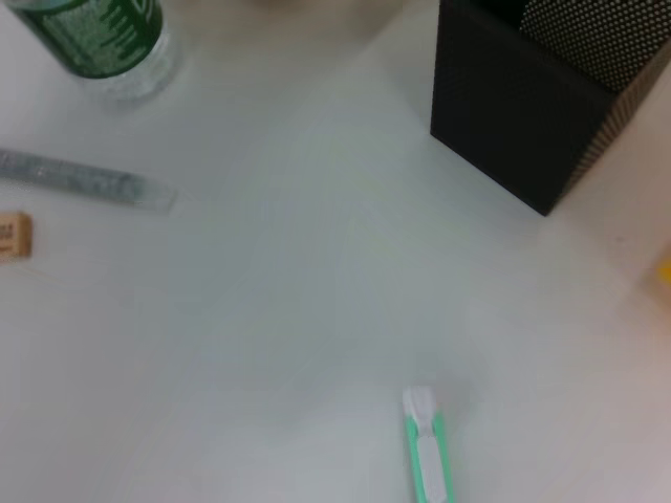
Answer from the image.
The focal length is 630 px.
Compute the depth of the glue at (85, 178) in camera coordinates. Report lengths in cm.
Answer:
roughly 31.9 centimetres
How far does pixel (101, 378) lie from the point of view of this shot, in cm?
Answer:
roughly 29.9 centimetres
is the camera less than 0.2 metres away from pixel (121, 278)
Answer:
no
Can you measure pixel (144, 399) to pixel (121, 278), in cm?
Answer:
roughly 6.1 centimetres
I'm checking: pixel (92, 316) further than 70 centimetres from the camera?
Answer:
no
